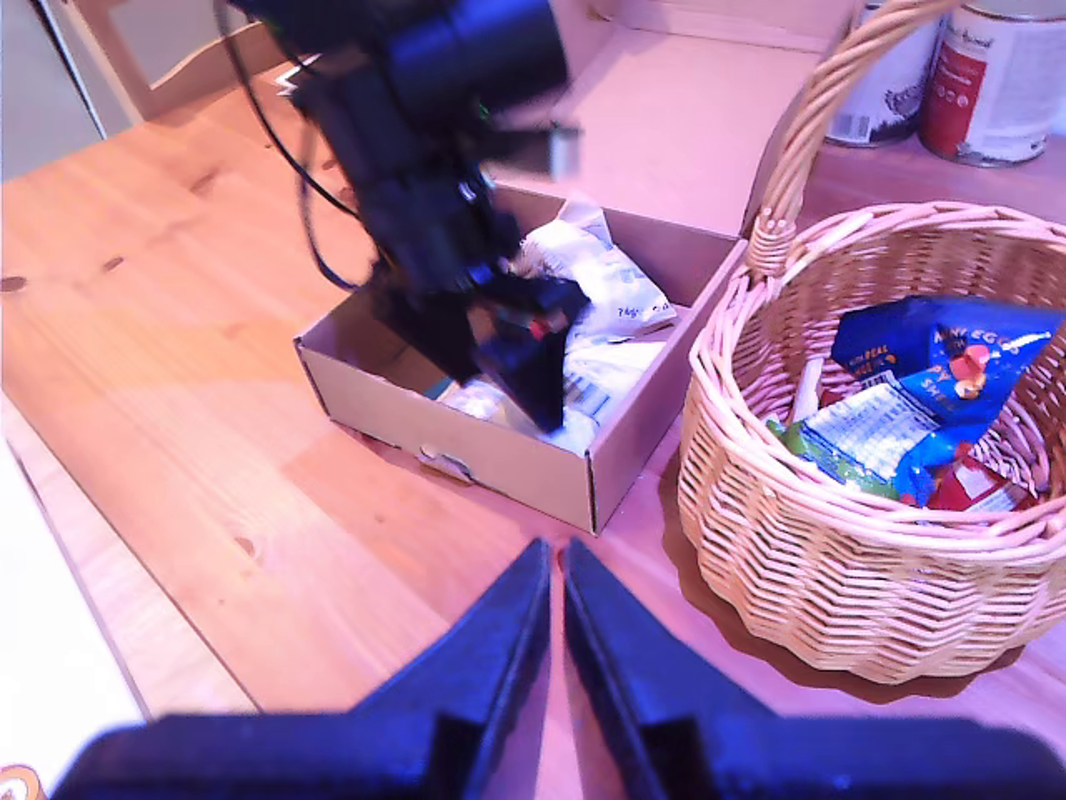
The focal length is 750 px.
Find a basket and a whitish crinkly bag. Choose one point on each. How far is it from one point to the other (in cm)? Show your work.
Basket: pixel (883, 590), depth ≈ 27.3 cm
Whitish crinkly bag: pixel (572, 249), depth ≈ 50.8 cm
Offset in the image plane ≈ 20.1 cm
Depth offset = 50.8 − 27.3 = 23.5 cm
Total distance = √(offset in the image plane² + depth offset²) = √(20.1² + 23.5²) = 30.9 cm
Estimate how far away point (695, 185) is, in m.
0.500
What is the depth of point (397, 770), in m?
0.053
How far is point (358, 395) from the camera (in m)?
0.431
